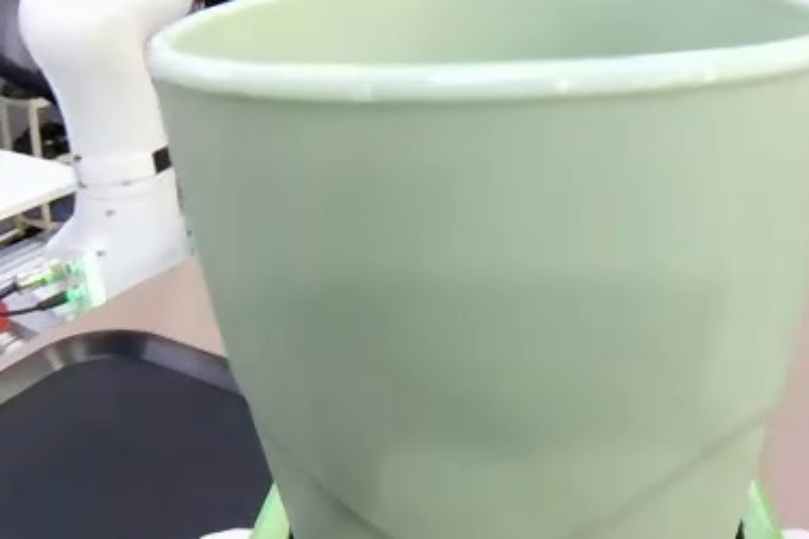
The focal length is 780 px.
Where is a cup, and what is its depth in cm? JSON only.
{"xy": [505, 328], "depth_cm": 6.5}
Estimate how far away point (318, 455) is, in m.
0.081
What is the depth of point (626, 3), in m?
0.118
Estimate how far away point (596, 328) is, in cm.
6.6
